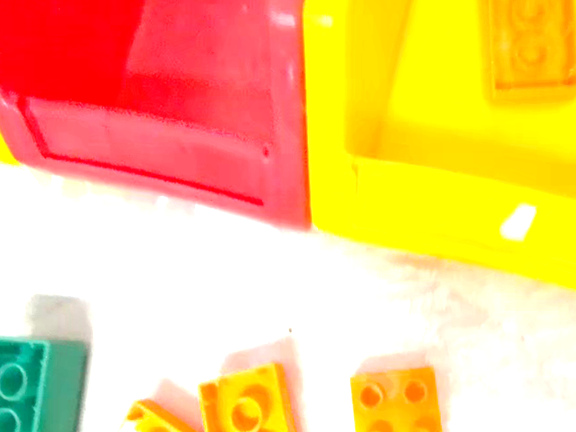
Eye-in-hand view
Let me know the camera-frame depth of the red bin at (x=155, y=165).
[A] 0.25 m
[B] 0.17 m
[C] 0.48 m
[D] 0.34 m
B
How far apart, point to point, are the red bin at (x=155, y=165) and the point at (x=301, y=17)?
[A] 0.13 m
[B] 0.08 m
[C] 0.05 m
B
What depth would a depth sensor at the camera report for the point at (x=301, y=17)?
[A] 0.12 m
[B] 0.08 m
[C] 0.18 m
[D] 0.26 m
A
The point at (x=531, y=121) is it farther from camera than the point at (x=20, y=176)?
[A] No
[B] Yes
A
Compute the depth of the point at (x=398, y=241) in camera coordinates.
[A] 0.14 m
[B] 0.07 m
A
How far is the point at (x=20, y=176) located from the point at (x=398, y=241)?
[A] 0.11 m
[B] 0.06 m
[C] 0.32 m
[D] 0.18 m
D
